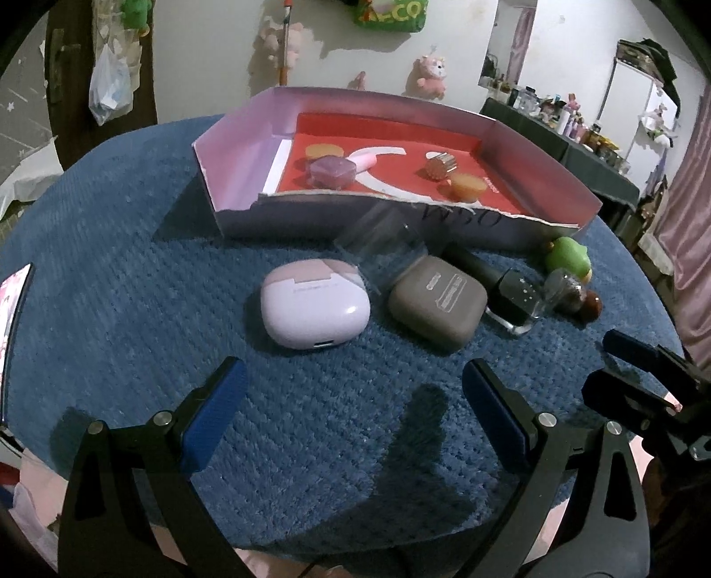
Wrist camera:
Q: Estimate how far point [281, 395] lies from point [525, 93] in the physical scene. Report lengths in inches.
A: approximately 71.9 in
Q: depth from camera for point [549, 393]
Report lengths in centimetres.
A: approximately 12.1 cm
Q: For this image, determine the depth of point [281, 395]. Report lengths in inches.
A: approximately 4.4 in
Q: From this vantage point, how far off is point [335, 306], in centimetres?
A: approximately 12.0 cm
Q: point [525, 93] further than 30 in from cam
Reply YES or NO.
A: YES
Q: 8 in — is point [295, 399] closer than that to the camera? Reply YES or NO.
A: YES
